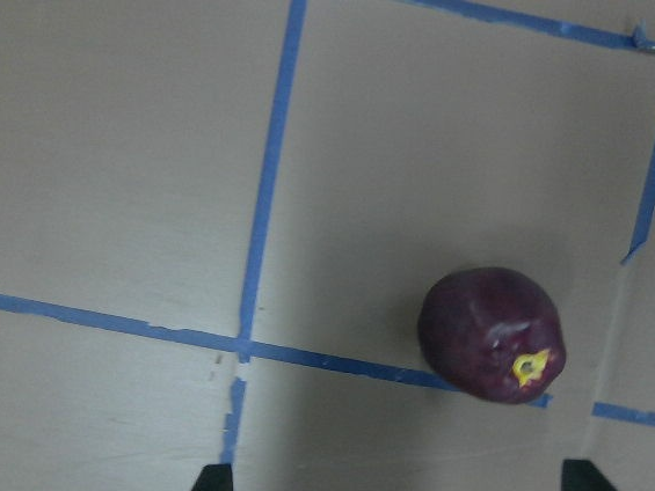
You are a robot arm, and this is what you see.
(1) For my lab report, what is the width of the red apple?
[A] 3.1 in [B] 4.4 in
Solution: [A] 3.1 in
